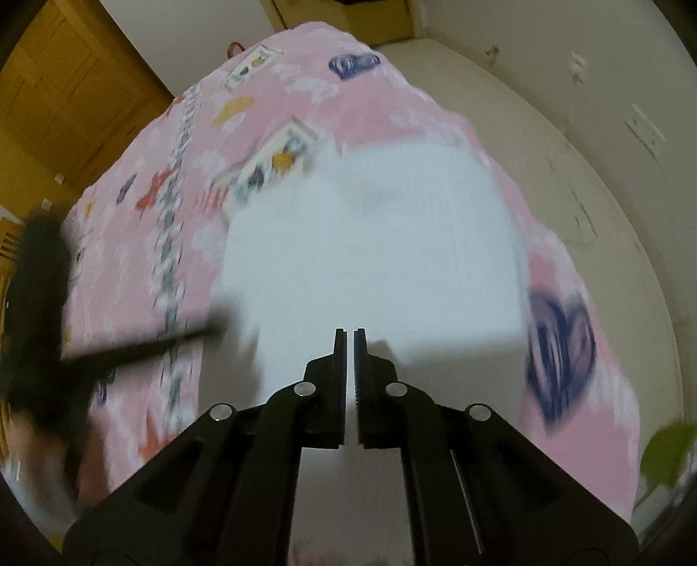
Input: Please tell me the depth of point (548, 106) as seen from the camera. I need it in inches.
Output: 28.6 inches
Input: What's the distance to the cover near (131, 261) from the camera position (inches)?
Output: 16.4 inches
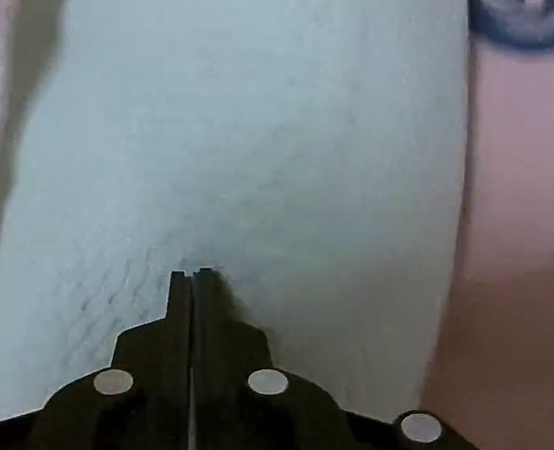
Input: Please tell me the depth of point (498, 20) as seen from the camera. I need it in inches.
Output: 6.7 inches
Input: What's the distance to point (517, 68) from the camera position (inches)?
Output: 6.6 inches
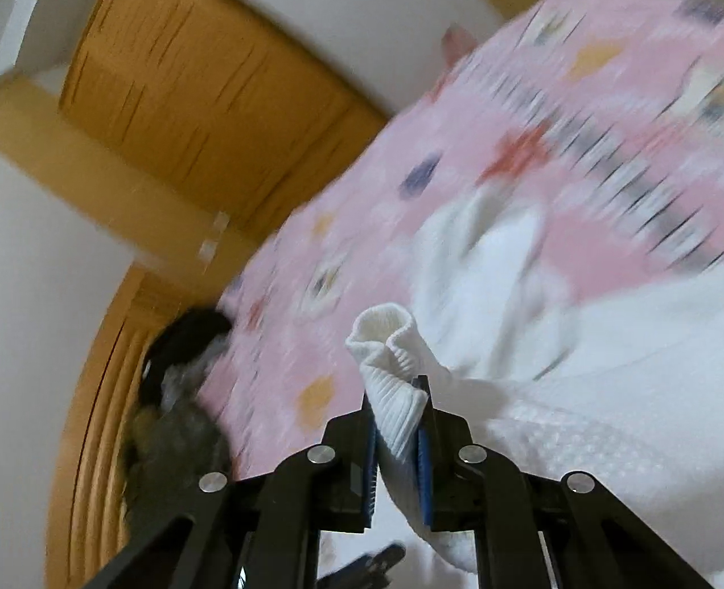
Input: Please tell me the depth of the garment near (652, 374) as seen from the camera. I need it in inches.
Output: 9.0 inches
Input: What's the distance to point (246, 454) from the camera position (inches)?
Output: 30.7 inches
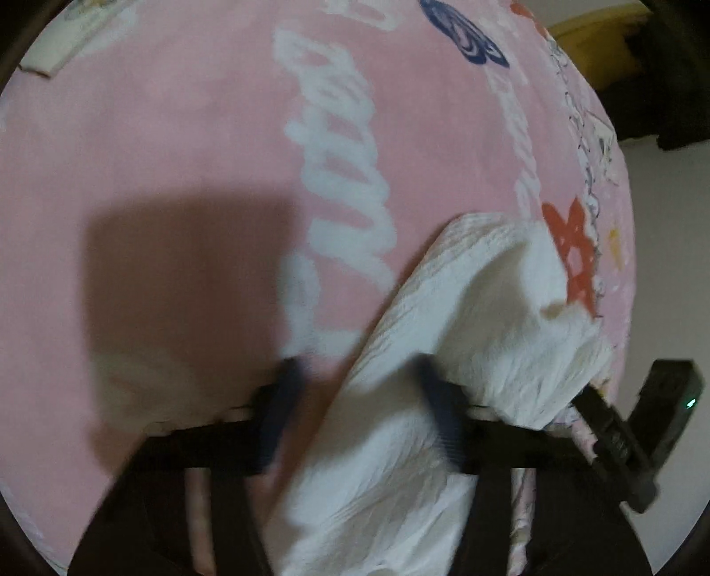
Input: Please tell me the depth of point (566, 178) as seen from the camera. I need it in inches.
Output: 8.3 inches
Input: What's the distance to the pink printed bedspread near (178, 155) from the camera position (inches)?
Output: 3.0 inches
